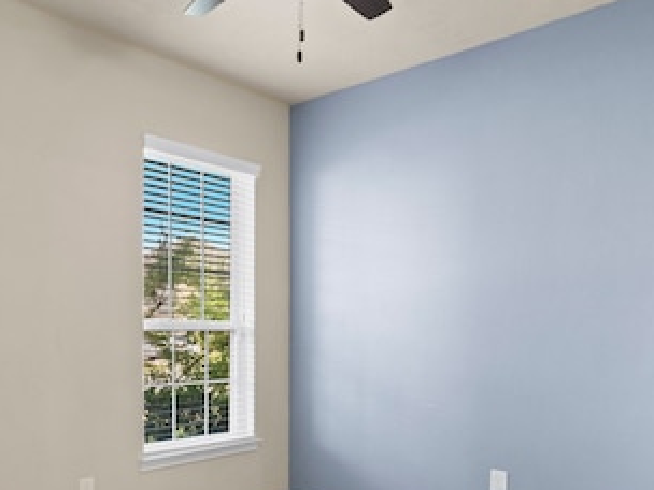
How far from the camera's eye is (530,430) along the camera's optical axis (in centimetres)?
345

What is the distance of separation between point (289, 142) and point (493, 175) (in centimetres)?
151

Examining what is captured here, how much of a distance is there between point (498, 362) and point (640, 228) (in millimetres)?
936

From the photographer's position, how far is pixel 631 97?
3.38m

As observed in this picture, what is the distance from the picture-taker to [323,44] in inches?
146

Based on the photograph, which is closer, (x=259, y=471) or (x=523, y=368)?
(x=523, y=368)

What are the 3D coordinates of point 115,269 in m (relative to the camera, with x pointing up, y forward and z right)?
(-0.13, 3.38, -1.12)

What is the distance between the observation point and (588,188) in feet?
11.3

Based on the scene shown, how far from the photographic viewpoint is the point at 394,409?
3.94 meters

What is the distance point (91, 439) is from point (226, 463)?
102cm

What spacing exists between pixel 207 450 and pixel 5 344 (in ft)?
4.64

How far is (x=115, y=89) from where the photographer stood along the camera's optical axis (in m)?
3.48

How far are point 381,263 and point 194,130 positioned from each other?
1.38 meters

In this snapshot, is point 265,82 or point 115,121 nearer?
point 115,121

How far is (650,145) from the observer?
3.30 metres

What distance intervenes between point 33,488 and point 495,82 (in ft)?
10.4

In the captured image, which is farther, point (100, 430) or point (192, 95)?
point (192, 95)

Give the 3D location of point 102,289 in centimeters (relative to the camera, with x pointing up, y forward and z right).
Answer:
(-23, 330, -117)

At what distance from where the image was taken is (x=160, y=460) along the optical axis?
3.48m

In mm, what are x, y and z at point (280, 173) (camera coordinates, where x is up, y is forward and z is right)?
(475, 4563, -331)

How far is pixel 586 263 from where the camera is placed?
341cm
